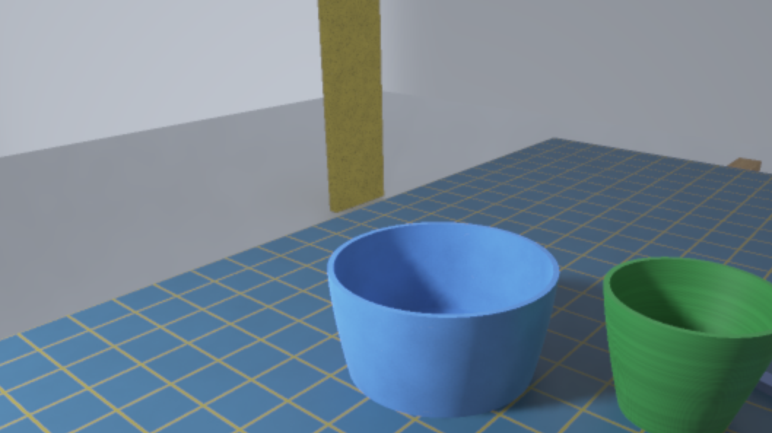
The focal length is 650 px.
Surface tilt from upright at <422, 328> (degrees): 3
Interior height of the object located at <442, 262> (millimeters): 57
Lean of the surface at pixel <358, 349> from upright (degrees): 8
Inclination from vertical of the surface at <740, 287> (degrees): 9
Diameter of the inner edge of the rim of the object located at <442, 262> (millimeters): 121
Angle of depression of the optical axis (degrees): 20
